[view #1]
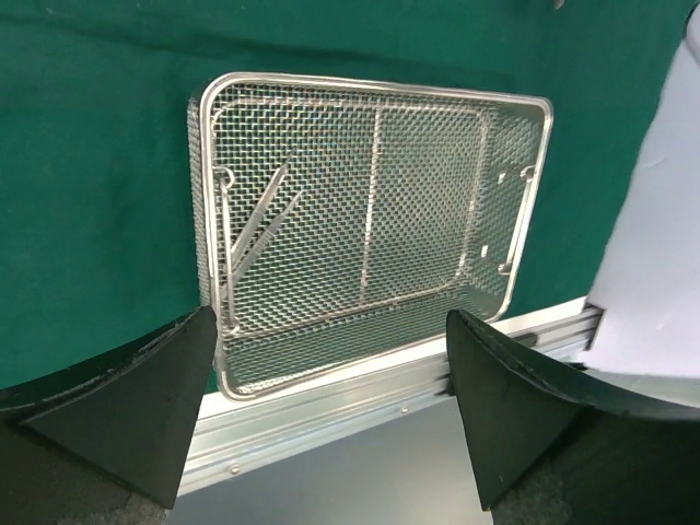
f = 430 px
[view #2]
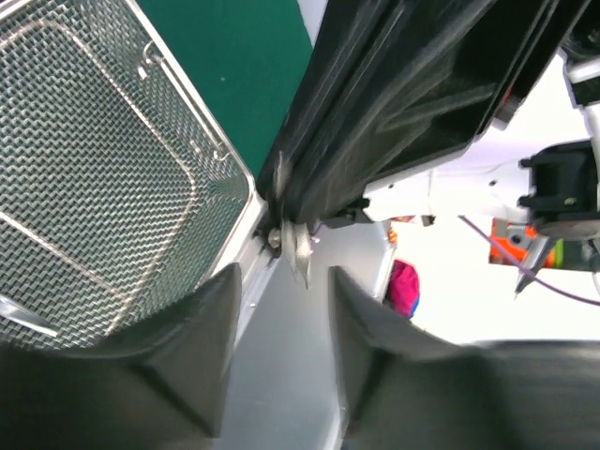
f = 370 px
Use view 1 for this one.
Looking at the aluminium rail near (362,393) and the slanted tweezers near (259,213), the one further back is the aluminium rail.
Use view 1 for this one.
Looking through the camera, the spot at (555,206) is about 61cm away.
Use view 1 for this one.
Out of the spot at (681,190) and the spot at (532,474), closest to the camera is the spot at (532,474).
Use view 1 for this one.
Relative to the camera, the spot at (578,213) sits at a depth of 65cm.
